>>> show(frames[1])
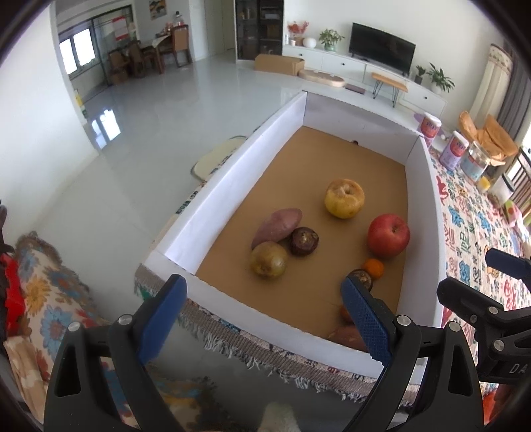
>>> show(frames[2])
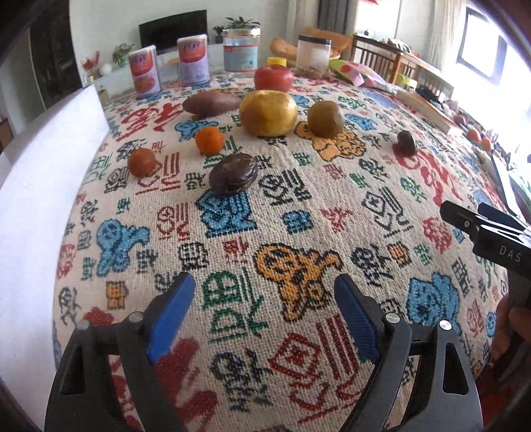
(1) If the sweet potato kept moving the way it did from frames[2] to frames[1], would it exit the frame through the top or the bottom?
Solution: The bottom
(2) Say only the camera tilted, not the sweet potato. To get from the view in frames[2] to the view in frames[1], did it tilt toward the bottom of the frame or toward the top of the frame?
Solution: Toward the top of the frame
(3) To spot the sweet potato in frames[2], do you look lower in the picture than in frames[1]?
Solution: No
